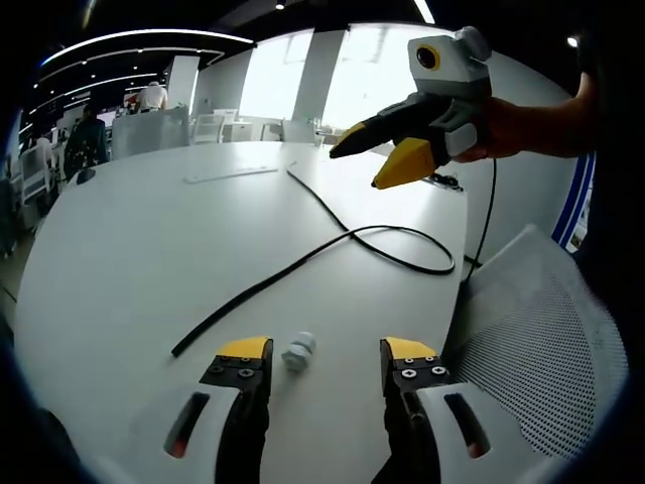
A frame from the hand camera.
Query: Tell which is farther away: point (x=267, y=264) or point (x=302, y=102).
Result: point (x=302, y=102)
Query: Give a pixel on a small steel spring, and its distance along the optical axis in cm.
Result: Not in view.
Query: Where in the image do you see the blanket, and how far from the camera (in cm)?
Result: No blanket visible.
